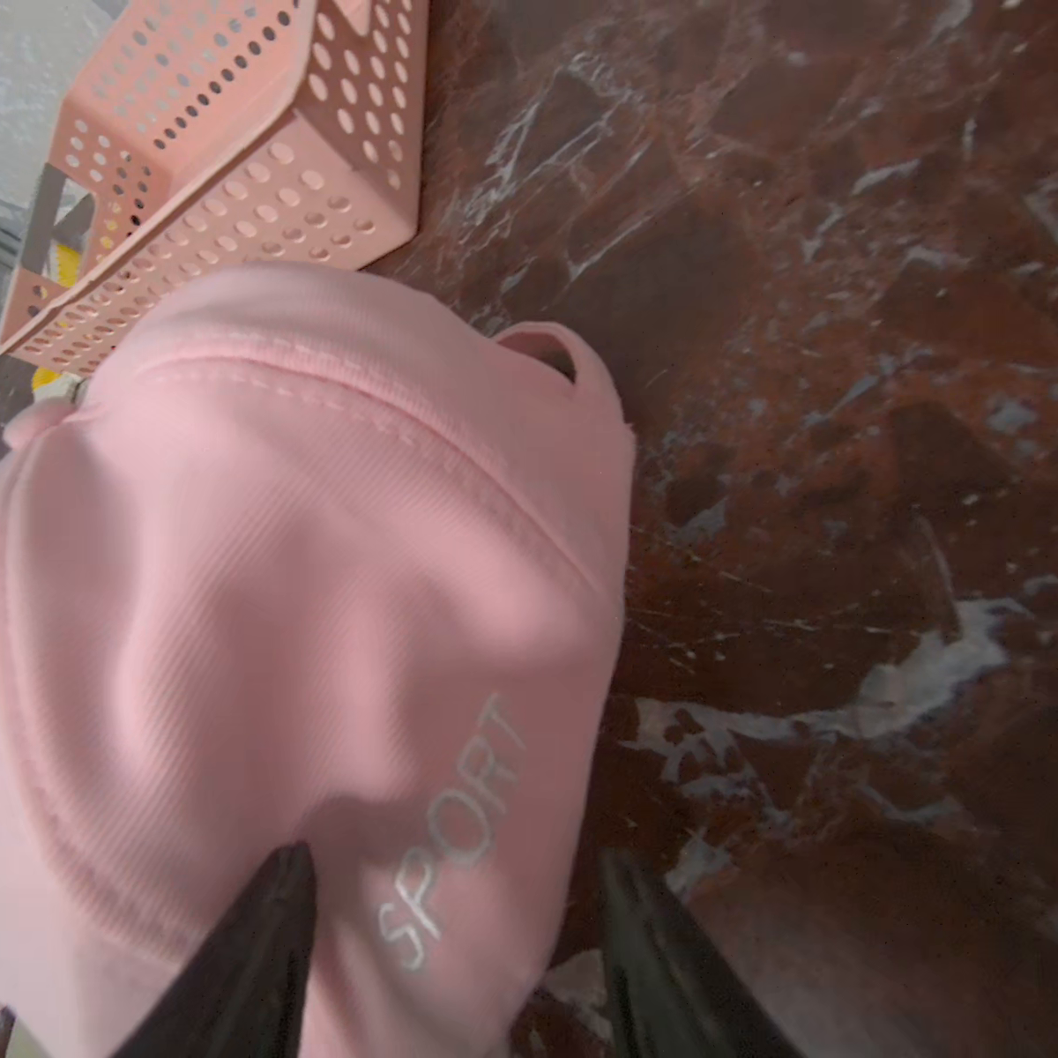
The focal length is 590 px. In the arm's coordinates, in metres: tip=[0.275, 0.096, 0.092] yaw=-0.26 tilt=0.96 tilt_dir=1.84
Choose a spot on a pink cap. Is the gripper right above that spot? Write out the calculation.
Pink cap: pixel (272, 619)
Spot straight below the gripper: (454, 872)
Gap right in the image ≈ -0.018 m
Gap up in the image ≈ 0.036 m
Image right, in the arm's axes = (cos(yaw), sin(yaw)) = (cos(-0.26), sin(-0.26)) = (0.966, -0.257)
Image up, in the arm's axes = (-sin(yaw), cos(yaw)) = (0.257, 0.966)
Move = gap right × image right + gap up × image up = -0.018 × (0.966, -0.257) + 0.036 × (0.257, 0.966) = (-0.008, 0.039) m
Goal = tip + move = (0.275, 0.096) + (-0.008, 0.039) = (0.267, 0.135) m
Length of the move = √((-0.008)² + 0.039²) = 0.040 m
Lined up (within 0.02 m)? 0.040 ≥ 0.02, so no
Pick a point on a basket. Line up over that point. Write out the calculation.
Basket: pixel (243, 145)
Spot straight below the gripper: (454, 872)
Gap right in the image ≈ -0.104 m
Gap up in the image ≈ 0.219 m
Image right, in the arm's axes = (cos(yaw), sin(yaw)) = (cos(-0.26), sin(-0.26)) = (0.966, -0.257)
Image up, in the arm's axes = (-sin(yaw), cos(yaw)) = (0.257, 0.966)
Move = gap right × image right + gap up × image up = -0.104 × (0.966, -0.257) + 0.219 × (0.257, 0.966) = (-0.044, 0.238) m
Goal = tip + move = (0.275, 0.096) + (-0.044, 0.238) = (0.231, 0.334) m
Length of the move = √((-0.044)² + 0.238²) = 0.242 m
Lined up already (within 0.02 m)? 0.242 ≥ 0.02, so no
